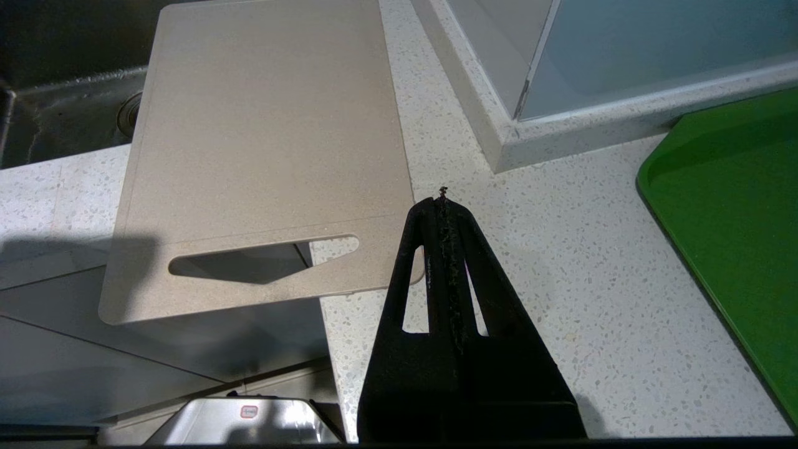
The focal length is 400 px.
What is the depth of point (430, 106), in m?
0.39
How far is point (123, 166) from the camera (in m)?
0.36
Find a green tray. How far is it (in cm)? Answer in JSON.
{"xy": [719, 172], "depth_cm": 35.1}
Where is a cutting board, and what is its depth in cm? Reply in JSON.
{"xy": [267, 166], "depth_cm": 35.7}
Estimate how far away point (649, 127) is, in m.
0.35
